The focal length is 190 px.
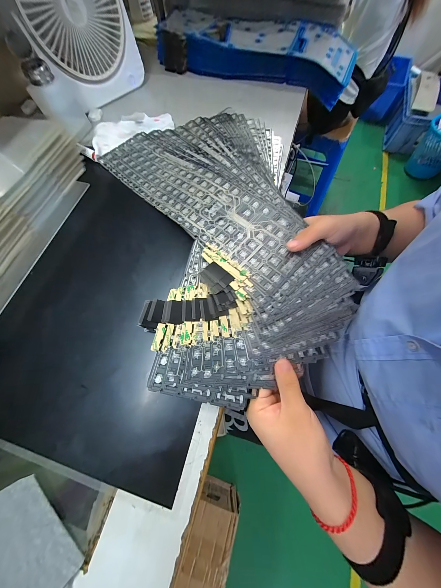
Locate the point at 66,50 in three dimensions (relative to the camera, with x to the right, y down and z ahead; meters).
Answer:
(-0.302, -0.475, 0.378)

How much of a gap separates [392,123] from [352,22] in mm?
1719

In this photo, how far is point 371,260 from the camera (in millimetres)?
307

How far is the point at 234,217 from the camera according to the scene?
0.938 ft

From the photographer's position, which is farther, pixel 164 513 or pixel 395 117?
pixel 395 117

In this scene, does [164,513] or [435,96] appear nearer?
[164,513]

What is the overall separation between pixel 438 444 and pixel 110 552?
0.323 metres

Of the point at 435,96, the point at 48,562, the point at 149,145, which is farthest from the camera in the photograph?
the point at 435,96

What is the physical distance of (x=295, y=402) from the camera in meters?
0.200

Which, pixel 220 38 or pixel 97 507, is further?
pixel 220 38

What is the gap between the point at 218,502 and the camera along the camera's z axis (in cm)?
71.9

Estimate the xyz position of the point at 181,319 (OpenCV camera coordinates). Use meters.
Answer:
(-0.047, 0.031, 0.233)

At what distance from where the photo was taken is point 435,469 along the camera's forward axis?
0.171 metres

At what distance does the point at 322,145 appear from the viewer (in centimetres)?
105.2

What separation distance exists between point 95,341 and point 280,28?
2.477ft

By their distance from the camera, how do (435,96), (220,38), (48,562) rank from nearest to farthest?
(48,562) → (220,38) → (435,96)

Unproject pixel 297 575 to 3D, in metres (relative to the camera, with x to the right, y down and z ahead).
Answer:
(0.325, 1.193, 0.821)

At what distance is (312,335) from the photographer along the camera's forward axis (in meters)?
0.231

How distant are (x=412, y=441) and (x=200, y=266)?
293 mm

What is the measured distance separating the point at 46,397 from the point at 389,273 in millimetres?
485

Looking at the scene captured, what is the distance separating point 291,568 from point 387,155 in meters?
2.807

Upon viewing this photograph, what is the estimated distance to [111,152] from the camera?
15.06 inches

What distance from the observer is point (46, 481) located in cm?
20.6
